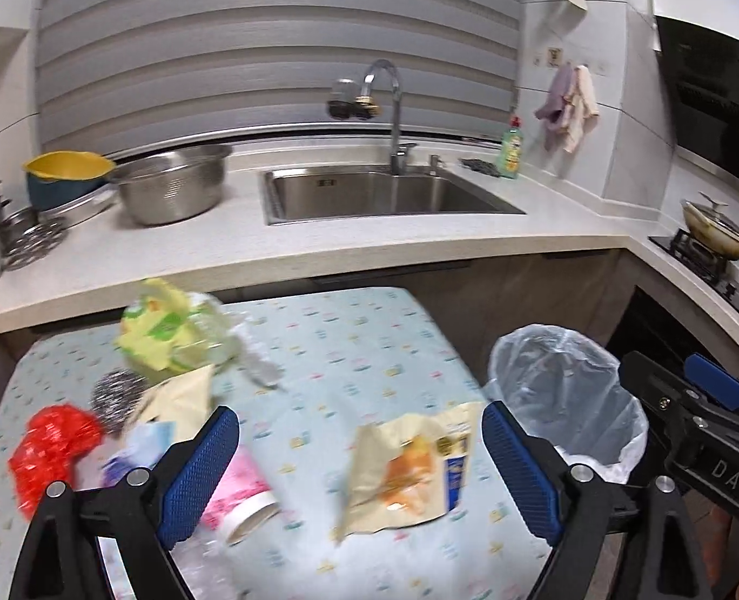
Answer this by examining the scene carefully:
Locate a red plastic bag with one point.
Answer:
[54,448]

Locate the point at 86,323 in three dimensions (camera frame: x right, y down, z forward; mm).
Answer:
(-446, 32, 384)

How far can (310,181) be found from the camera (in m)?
0.881

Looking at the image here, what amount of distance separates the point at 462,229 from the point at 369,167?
48.9 centimetres

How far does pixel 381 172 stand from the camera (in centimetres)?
92.9

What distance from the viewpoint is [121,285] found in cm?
37.3

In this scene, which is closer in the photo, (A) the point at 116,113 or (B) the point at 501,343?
(B) the point at 501,343

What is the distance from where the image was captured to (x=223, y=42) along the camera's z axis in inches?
25.78

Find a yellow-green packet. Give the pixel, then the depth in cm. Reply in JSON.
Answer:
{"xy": [168, 335], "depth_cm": 33.5}

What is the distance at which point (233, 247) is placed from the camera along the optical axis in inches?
18.14

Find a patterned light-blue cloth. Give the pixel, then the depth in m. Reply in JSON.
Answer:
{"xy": [357, 351], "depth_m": 0.396}

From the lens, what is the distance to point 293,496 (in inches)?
9.52

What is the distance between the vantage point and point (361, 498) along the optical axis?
0.698ft

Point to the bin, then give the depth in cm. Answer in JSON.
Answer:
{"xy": [573, 383], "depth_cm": 45.1}

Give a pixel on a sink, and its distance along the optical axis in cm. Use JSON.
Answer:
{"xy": [384, 194], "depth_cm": 95.1}

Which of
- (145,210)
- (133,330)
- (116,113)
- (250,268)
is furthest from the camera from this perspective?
(116,113)

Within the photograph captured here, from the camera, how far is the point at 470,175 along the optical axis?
0.967 meters

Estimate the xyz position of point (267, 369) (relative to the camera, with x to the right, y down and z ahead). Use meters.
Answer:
(-0.102, 0.069, 0.317)

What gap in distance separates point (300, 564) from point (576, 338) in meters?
0.458

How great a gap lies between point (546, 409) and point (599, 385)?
118mm

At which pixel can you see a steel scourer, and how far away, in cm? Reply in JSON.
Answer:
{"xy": [116, 394], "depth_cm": 26.2}

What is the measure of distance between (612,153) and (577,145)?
140mm

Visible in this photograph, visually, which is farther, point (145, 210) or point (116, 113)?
point (116, 113)
